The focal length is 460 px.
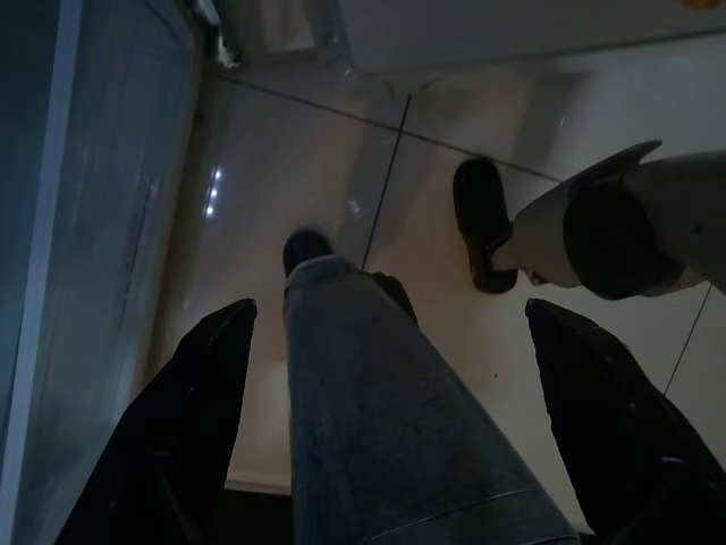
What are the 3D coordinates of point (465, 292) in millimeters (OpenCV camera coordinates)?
(148, 27, 659)

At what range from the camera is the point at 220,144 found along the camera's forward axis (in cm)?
55.5

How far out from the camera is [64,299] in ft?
1.057

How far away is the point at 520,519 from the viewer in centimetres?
10.0

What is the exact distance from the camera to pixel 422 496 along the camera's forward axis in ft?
0.350

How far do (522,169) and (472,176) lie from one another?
0.082 meters

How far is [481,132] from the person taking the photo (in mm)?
615

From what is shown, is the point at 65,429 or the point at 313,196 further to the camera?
the point at 313,196

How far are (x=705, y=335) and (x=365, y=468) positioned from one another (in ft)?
2.692

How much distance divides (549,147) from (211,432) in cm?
65.5

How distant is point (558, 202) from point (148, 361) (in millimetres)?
518

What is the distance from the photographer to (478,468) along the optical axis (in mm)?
112

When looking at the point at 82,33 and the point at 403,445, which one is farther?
the point at 82,33

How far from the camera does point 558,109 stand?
0.623 meters

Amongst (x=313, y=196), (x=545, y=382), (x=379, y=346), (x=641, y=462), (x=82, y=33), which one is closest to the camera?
(x=641, y=462)

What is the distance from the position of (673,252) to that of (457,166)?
385mm

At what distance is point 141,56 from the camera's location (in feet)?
1.180

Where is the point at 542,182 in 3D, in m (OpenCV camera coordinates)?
(0.255, -0.130, 0.643)

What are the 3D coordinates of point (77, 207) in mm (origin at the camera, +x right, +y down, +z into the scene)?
(-198, -46, 312)

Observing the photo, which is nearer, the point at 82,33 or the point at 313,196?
the point at 82,33

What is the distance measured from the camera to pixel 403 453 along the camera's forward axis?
0.389 ft

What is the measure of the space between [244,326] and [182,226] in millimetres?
501

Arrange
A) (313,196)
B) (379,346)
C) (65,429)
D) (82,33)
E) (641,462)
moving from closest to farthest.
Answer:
(641,462), (379,346), (82,33), (65,429), (313,196)
